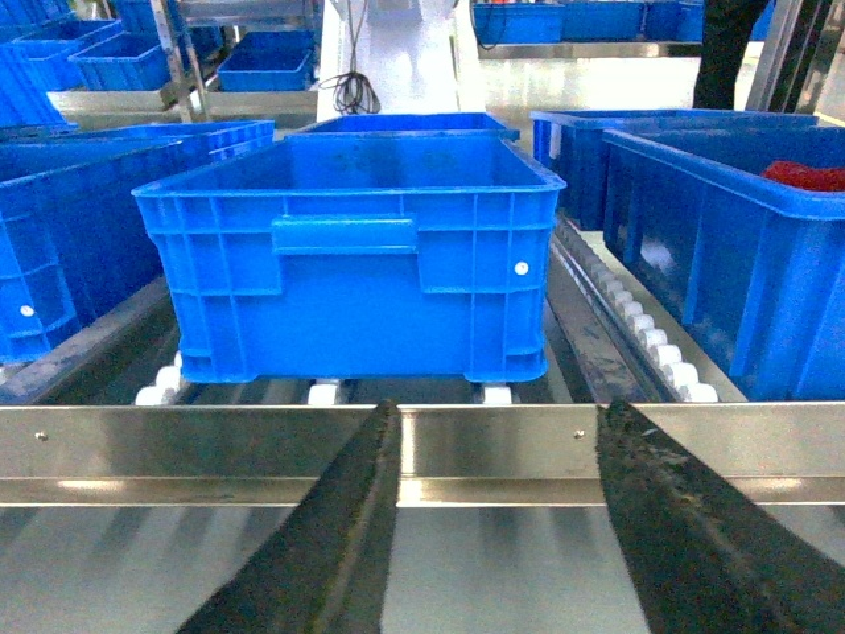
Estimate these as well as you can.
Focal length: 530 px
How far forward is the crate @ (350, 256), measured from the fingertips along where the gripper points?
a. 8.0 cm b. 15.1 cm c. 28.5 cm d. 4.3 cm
c
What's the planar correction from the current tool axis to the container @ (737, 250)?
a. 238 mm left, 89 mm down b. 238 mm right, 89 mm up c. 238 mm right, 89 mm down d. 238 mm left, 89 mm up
c
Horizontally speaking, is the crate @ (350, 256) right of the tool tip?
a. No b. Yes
a
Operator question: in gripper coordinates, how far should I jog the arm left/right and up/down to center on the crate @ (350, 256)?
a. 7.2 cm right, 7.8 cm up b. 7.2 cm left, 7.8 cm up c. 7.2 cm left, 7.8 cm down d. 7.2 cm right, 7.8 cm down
c
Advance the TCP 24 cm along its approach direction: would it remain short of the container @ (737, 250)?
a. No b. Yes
b
